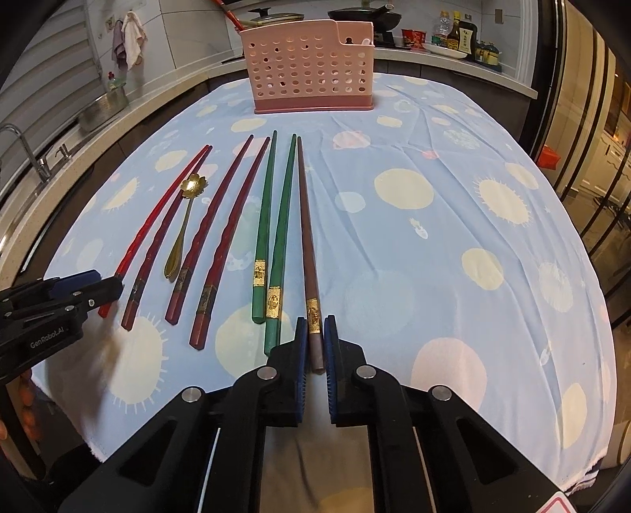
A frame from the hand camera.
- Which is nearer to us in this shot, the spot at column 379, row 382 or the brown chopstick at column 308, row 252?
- The spot at column 379, row 382
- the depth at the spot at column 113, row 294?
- ~13.9 centimeters
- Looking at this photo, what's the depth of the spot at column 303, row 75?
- ~26.4 centimeters
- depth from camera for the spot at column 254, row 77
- ~27.2 centimeters
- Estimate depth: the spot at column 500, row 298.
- ~12.4 centimeters
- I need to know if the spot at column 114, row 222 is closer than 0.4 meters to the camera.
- Yes
